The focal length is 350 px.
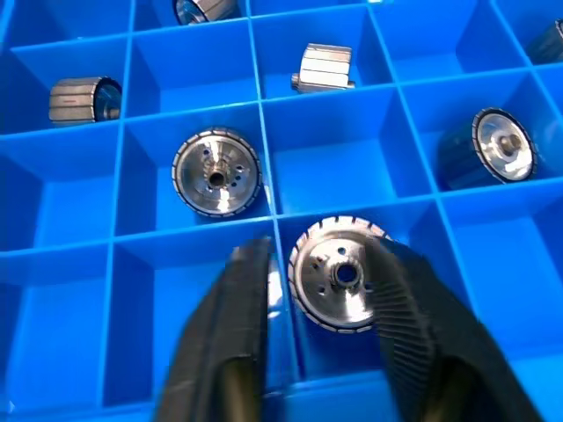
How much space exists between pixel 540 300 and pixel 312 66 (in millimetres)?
139

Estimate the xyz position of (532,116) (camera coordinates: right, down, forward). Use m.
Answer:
(0.107, -0.041, 0.146)

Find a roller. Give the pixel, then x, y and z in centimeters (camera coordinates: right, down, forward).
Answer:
(340,273), at (2.2, 2.2, 12.4)

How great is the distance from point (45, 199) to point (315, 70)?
14.5 cm

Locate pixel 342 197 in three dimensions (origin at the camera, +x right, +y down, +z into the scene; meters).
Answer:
(0.030, -0.007, 0.164)

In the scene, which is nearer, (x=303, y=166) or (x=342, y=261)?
(x=342, y=261)

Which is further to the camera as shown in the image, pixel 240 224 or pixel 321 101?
pixel 321 101

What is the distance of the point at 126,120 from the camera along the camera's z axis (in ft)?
0.485

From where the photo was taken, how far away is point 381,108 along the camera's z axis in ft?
0.514

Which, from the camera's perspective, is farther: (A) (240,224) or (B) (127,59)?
(B) (127,59)

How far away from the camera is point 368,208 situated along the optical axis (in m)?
0.127

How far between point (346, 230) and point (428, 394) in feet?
0.212

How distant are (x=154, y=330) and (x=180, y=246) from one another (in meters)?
0.038

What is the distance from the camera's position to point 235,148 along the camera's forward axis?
0.489ft

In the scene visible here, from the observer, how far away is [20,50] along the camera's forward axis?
0.539 feet

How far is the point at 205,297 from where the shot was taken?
0.073m

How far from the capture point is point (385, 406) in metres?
0.078

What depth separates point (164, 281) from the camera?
0.493ft
